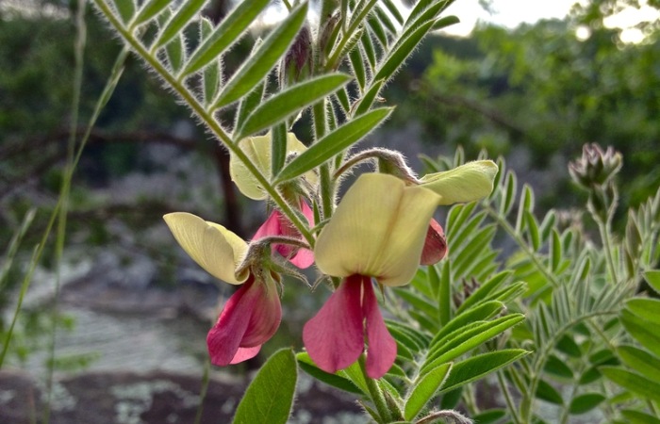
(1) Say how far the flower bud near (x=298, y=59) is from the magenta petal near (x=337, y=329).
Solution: 1.7 inches.
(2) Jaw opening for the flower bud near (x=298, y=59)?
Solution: 0.2 inches.
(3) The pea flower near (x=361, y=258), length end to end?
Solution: 1.2 inches.
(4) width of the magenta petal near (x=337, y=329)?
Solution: 0.4 inches.
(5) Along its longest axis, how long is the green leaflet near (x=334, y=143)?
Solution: 0.8 inches.
